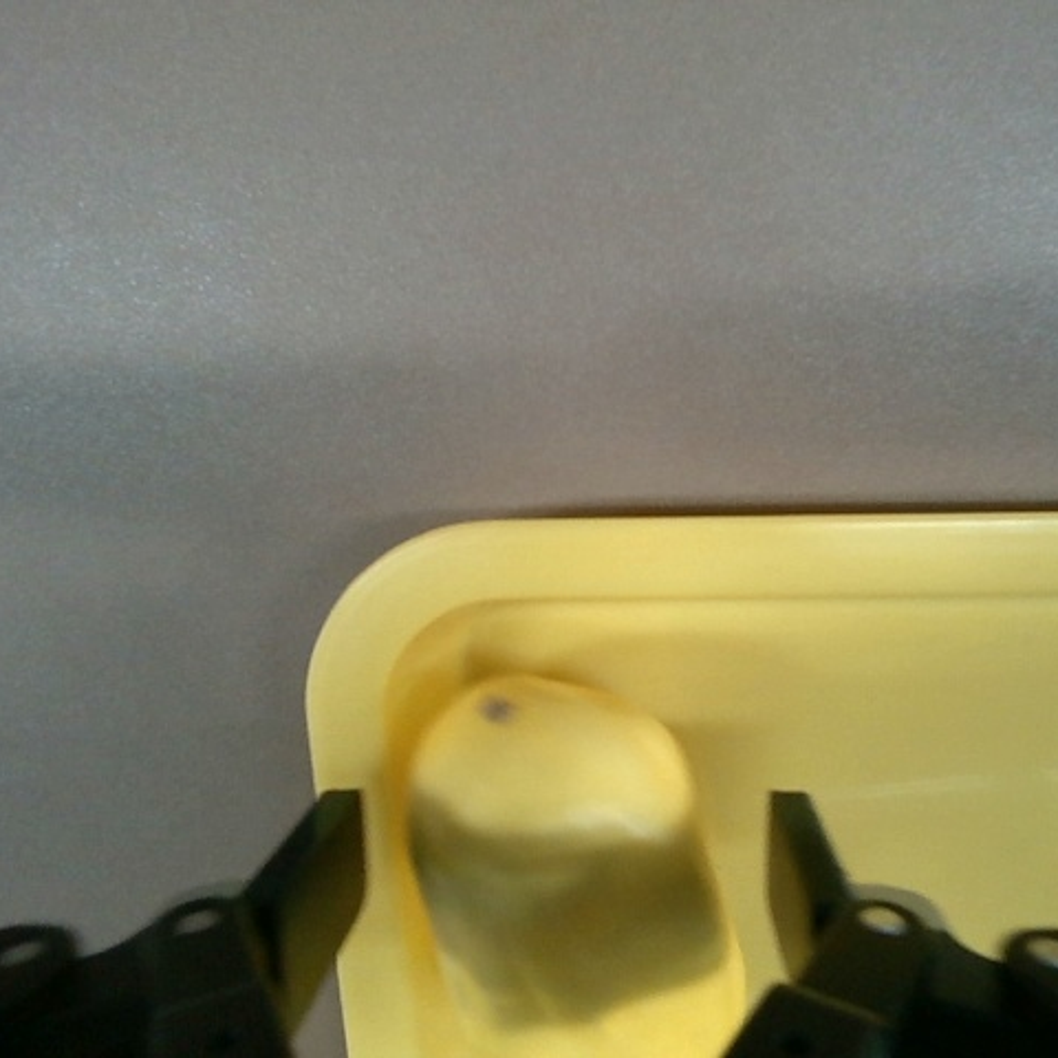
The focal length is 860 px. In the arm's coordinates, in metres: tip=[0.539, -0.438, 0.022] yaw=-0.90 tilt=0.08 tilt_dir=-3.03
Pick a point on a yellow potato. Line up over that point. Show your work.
Yellow potato: at (558, 816)
Where the gripper would land: (565, 861)
Offset right in the image ~ 0.001 m
Offset up in the image ~ 0.018 m
Image right, in the arm's axes = (cos(yaw), sin(yaw)) = (cos(-0.90), sin(-0.90)) = (0.622, -0.783)
Image up, in the arm's axes = (-sin(yaw), cos(yaw)) = (0.783, 0.622)
Move = offset right * image right + offset up * image up = 0.001 * (0.622, -0.783) + 0.018 * (0.783, 0.622) = (0.015, 0.010) m
Goal = tip + move = (0.539, -0.438) + (0.015, 0.010) = (0.554, -0.428) m
Distance to move = sqrt(0.015**2 + 0.010**2) = 0.018 m
Lined up before moving (within 0.02 m)? 0.018 < 0.02, so yes
